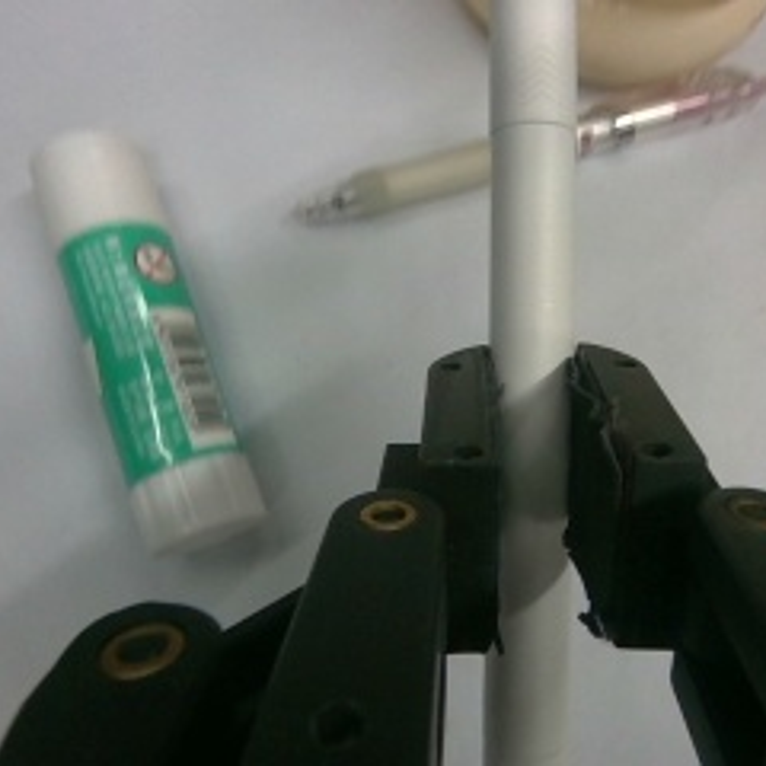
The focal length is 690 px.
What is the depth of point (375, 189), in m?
0.177
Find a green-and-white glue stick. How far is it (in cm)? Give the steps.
Pixel: (142, 343)
Endpoints: (70, 132), (210, 540)
Span in the image = √((210 − 70)² + (540 − 132)²) = 431 px
Physical span ≈ 9.7 cm
Depth = focal length × physical span / span in the image = 690 × 9.7 / 431 = 15.5 cm
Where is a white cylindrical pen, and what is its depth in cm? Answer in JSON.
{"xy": [531, 193], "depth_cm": 8.5}
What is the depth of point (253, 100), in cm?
19.0
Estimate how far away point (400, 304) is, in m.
0.179
